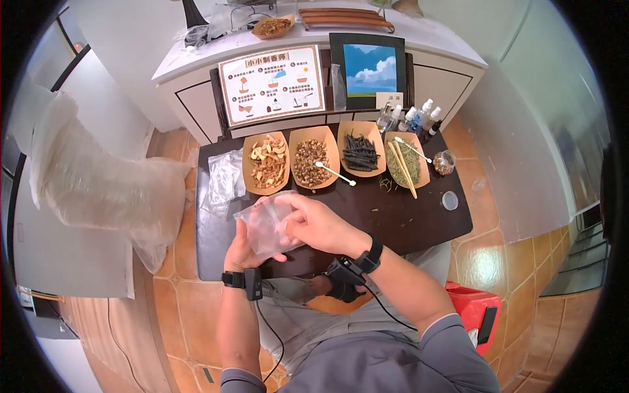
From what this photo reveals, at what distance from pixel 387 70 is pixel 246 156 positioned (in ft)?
1.60

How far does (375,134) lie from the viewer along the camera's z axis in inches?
20.15

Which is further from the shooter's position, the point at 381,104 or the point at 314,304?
the point at 314,304

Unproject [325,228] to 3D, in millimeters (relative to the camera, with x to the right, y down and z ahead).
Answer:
(25, 52, 300)

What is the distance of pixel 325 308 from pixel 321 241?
30.62 inches

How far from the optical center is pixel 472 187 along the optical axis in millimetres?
1046

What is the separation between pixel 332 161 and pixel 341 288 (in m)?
0.52

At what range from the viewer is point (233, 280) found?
372 millimetres

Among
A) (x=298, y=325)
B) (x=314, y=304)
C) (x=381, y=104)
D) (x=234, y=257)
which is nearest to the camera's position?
(x=234, y=257)

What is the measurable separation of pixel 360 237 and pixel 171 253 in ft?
4.07

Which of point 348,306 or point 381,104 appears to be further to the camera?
point 348,306

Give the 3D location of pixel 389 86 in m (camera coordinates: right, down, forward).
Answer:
(0.248, -0.330, 0.519)

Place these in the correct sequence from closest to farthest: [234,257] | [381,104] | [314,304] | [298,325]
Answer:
[234,257] < [298,325] < [381,104] < [314,304]

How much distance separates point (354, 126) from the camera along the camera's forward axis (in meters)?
0.53

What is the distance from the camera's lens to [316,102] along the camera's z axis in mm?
550

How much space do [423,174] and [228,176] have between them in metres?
0.51

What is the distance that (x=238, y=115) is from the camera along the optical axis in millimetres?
541

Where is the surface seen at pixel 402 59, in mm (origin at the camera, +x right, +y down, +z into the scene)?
(292, -420, 476)

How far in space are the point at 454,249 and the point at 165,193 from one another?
168.8cm

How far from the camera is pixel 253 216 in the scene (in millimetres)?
383

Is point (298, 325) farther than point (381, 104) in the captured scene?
No

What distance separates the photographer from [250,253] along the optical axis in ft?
1.28

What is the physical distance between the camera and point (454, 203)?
1.499 feet
